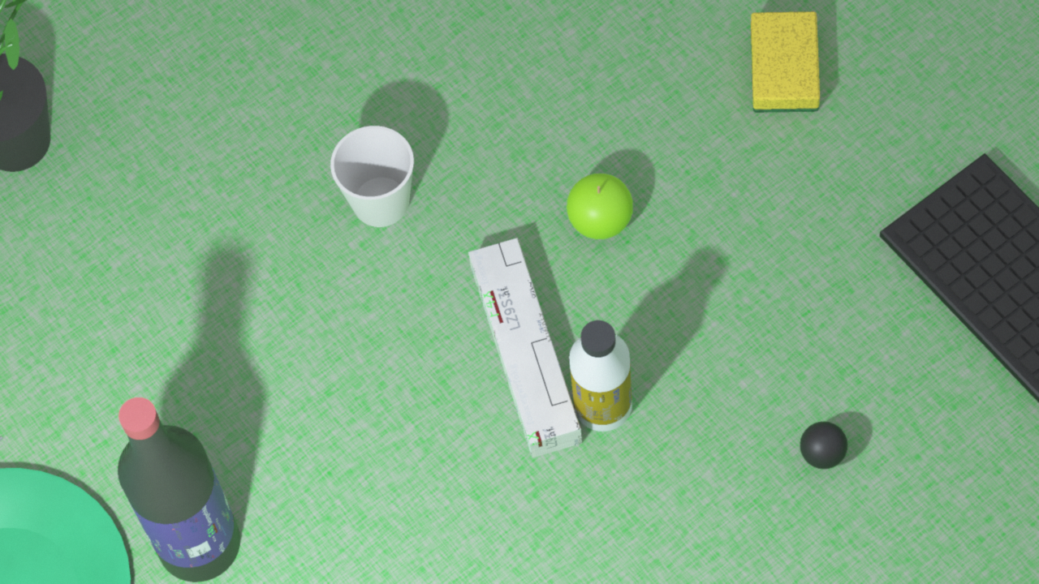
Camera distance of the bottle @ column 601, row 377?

About 7.8 feet

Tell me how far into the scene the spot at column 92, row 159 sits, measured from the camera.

About 8.6 feet

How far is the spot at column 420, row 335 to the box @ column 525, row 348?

About 0.4 feet

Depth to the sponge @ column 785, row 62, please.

About 8.5 feet

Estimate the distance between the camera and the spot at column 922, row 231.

About 8.3 feet

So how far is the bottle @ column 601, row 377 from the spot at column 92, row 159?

About 1.9 feet

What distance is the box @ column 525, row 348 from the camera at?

About 8.1 feet

